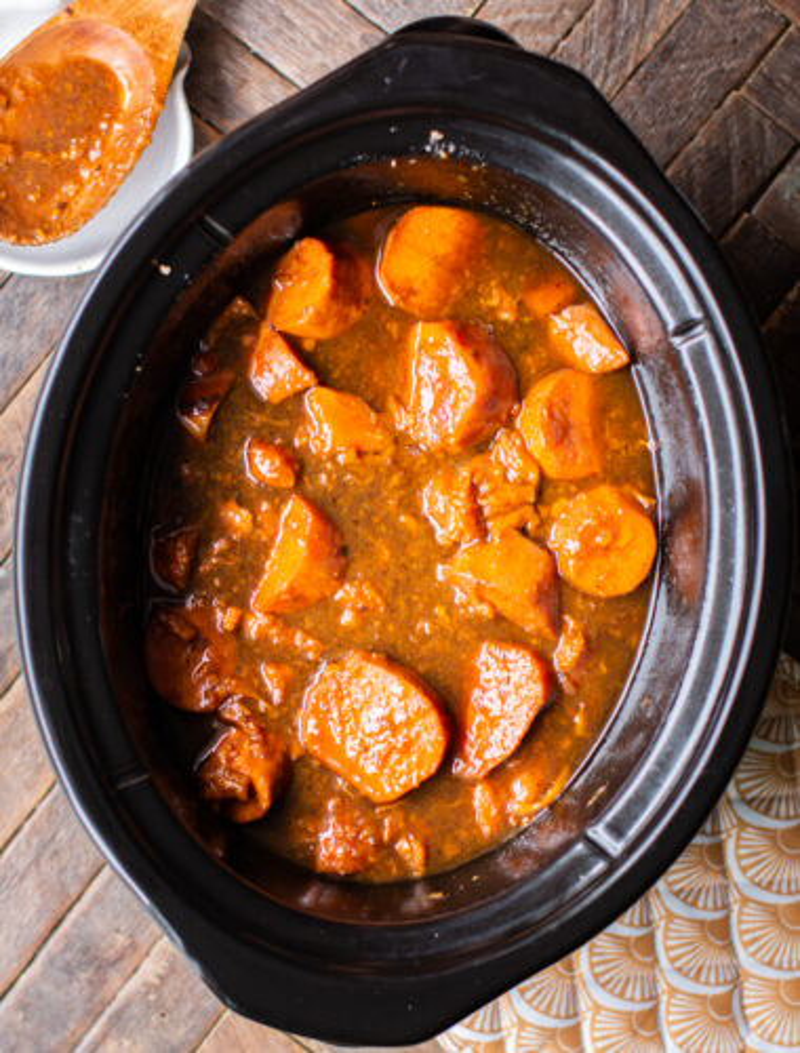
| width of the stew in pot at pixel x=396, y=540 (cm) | 18.9 |
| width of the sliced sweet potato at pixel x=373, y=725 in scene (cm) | 5.6 |
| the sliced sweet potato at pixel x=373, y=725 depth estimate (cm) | 58.0 |
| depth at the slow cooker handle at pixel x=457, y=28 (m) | 0.533 |
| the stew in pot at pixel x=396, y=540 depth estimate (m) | 0.586 |
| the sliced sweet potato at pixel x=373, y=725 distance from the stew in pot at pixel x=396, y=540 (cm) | 7.0 |
